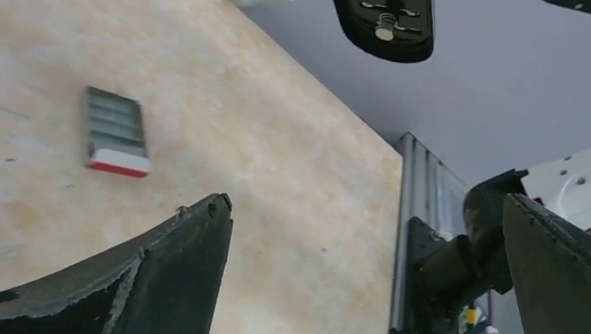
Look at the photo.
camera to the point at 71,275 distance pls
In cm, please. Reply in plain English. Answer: The point at 71,275 sits 9.2 centimeters from the camera.
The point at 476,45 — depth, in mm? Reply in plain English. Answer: The point at 476,45 has a depth from the camera of 673 millimeters.
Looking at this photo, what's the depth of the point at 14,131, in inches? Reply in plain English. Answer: The camera sees the point at 14,131 at a depth of 12.8 inches.
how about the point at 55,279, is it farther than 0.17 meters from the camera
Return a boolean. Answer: false
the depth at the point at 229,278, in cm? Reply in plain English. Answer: The estimated depth of the point at 229,278 from the camera is 36.1 centimeters.
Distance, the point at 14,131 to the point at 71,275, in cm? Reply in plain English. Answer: The point at 71,275 lies at a distance from the point at 14,131 of about 27.0 centimeters.
